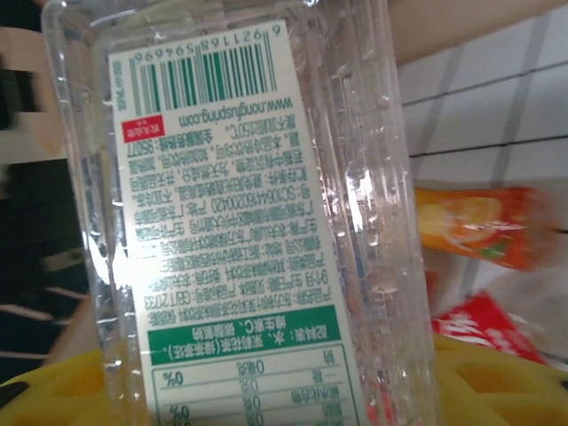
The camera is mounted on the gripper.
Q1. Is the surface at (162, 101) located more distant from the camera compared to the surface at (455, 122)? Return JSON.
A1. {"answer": false}

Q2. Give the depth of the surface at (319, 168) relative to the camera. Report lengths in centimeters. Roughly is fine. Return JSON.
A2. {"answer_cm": 6}

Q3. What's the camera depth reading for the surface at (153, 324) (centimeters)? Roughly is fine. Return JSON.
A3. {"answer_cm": 6}

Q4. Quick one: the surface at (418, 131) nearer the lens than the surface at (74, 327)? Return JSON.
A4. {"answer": true}

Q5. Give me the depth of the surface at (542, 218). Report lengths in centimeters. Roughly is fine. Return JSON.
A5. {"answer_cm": 25}

